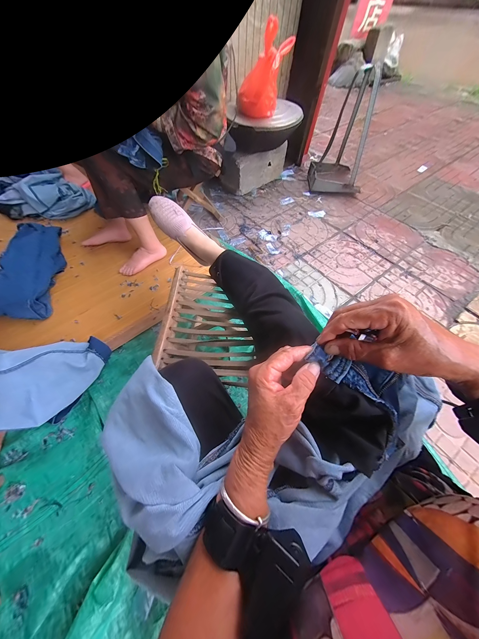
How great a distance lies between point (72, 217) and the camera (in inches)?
43.81

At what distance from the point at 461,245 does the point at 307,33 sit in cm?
128.6

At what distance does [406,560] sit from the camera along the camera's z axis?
0.173 meters

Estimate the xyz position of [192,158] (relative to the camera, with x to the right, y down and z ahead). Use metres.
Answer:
(-0.172, -0.589, 0.762)

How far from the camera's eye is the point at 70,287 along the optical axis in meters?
0.865

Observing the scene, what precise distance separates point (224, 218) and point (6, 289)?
939mm

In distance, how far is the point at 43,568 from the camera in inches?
17.51

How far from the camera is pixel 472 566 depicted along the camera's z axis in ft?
0.480

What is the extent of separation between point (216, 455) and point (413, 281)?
1.087 meters

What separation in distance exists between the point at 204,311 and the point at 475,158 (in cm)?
234.4

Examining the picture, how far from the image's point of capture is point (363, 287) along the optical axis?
89.8cm

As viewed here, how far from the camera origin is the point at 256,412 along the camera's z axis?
0.209m

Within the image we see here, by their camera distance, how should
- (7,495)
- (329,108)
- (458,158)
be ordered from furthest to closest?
(329,108) → (458,158) → (7,495)

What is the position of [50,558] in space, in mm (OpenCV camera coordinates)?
(-417, 524, 457)

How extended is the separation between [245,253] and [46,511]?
41.08 inches

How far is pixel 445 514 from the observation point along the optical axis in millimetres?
183

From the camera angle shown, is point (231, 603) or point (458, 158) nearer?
point (231, 603)

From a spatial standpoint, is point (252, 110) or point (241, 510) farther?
point (252, 110)

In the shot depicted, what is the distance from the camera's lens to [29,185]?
1.062m

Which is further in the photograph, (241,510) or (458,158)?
(458,158)

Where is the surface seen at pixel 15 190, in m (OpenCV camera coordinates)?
(-1.148, -0.662, 1.064)

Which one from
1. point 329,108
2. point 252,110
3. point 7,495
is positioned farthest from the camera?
point 329,108

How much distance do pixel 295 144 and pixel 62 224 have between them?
144.3 centimetres
